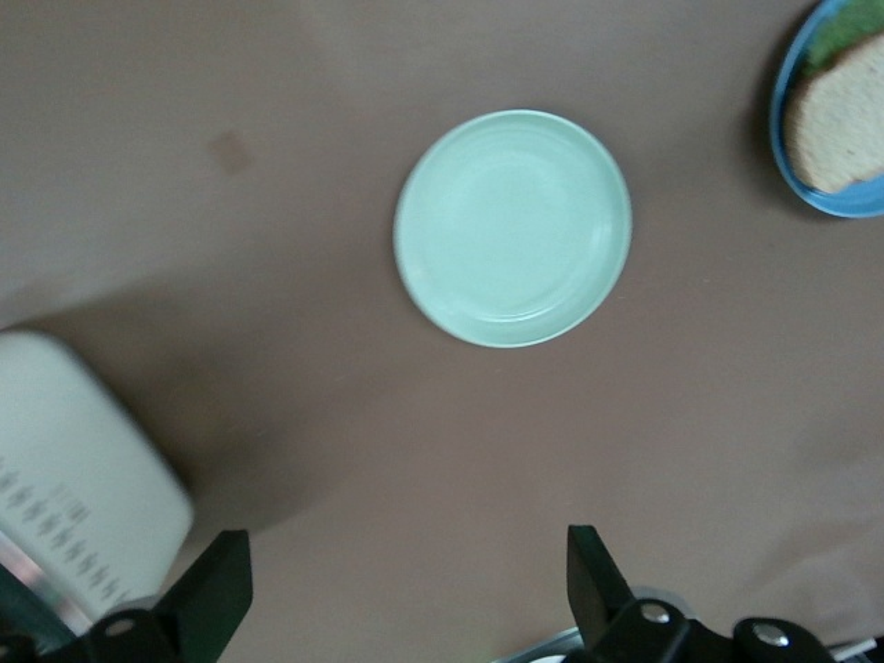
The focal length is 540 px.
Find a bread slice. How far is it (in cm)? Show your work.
Pixel: (833, 123)
Edge pixels: (833, 65), (833, 192)
Apparent size = 192 - 65 = 127 px
Actual size ≈ 10.3 cm
Depth = focal length · actual size / apparent size = 540 · 10.3 / 127 = 43.8 cm
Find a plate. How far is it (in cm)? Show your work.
Pixel: (514, 224)
Edge pixels: (394, 229), (630, 229)
Apparent size = 630 - 394 = 236 px
Actual size ≈ 20.6 cm
Depth = focal length · actual size / apparent size = 540 · 20.6 / 236 = 47.1 cm
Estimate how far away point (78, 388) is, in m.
0.44
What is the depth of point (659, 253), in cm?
49.4
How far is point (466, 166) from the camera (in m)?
0.44
